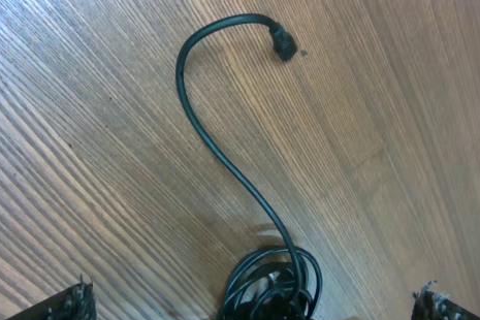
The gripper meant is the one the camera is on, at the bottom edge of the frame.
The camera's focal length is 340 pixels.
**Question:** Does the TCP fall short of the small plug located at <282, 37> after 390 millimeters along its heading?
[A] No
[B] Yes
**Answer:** [A] No

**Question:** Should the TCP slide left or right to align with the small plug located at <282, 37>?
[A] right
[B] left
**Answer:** [A] right

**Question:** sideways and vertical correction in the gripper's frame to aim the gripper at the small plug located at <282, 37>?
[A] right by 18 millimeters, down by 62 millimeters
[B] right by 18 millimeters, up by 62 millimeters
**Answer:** [B] right by 18 millimeters, up by 62 millimeters

